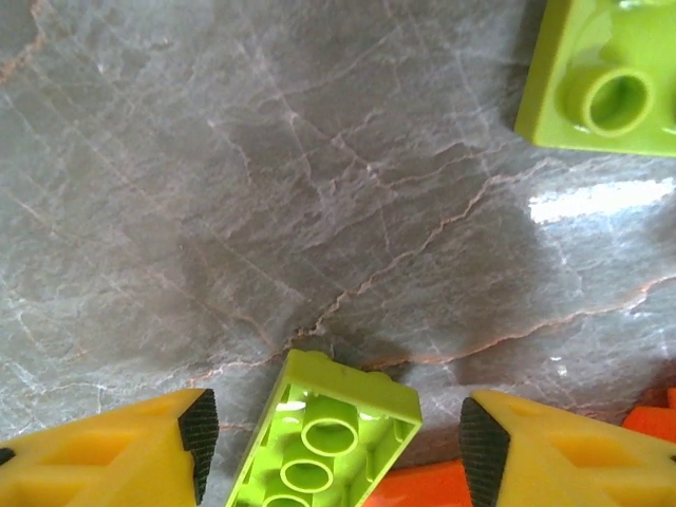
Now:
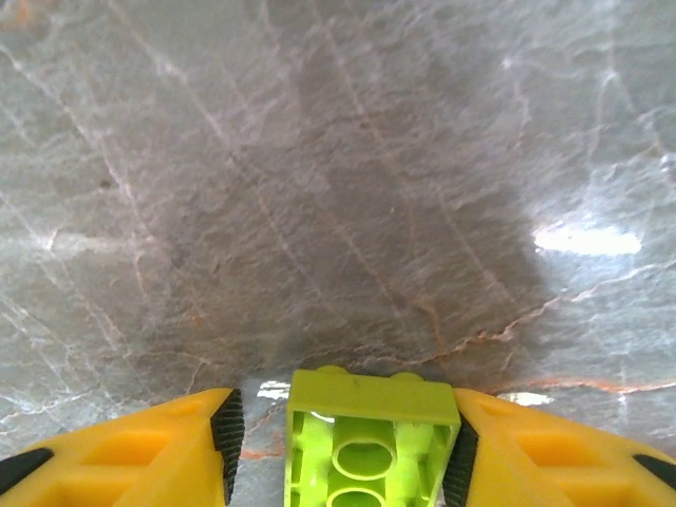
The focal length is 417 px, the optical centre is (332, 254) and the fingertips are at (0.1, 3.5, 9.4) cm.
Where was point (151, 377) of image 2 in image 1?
[68, 406]
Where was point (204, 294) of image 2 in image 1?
[78, 334]
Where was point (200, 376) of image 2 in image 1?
[103, 400]
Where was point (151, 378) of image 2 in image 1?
[68, 407]
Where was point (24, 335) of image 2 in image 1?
out of view
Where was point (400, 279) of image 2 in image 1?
[214, 298]
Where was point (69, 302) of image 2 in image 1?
out of view
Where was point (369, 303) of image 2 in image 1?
[200, 321]
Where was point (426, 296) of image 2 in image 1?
[240, 308]
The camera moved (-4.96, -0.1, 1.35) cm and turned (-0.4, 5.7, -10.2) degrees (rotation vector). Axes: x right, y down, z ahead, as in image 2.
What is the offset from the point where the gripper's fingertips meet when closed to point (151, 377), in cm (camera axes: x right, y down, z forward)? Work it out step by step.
Same point in image 1: (68, 406)
Lens distortion: small
Without the rotation = (68, 406) rotated by (0.4, -5.7, 10.2) degrees = (-18, 358)
Parallax in x = -18 − 151 = -169 px
Pixels from centre = -18 − 332 = -350 px
Depth = (focal length × move right − pixels from centre × move ahead) / parallax = (417 × (-4.96) − (-350) × 1.35) / (-169) = (-2068.32 − (-472.5)) / (-169) = -1595.82 / (-169) = 9.4 cm
Right of the camera = (x − centre x) × depth / focal length = (151 − 332) × 9.4 / 417 = -4.1 cm
Down from the camera = (y − centre y) × depth / focal length = (377 − 254) × 9.4 / 417 = 2.8 cm
From the fingertips = (right, down, depth) − fingertips = (-4.1, 2.8, 9.4) − (0.1, 3.5, 9.4) = (-4.2, -0.7, 0.0) cm
Between the fingers? maybe
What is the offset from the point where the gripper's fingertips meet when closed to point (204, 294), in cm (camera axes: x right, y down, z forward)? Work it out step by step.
Same point in image 1: (78, 334)
Lens distortion: small
Without the rotation = (78, 334) rotated by (0.4, -5.7, 10.2) degrees = (7, 283)
Parallax in x = 7 − 204 = -197 px
Pixels from centre = 7 − 332 = -325 px
Depth = (focal length × move right − pixels from centre × move ahead) / parallax = (417 × (-4.96) − (-325) × 1.35) / (-197) = (-2068.32 − (-438.75)) / (-197) = -1629.57 / (-197) = 8.3 cm
Right of the camera = (x − centre x) × depth / focal length = (204 − 332) × 8.3 / 417 = -2.5 cm
Down from the camera = (y − centre y) × depth / focal length = (294 − 254) × 8.3 / 417 = 0.8 cm
From the fingertips = (right, down, depth) − fingertips = (-2.5, 0.8, 8.3) − (0.1, 3.5, 9.4) = (-2.6, -2.7, -1.1) cm
Between the fingers? no
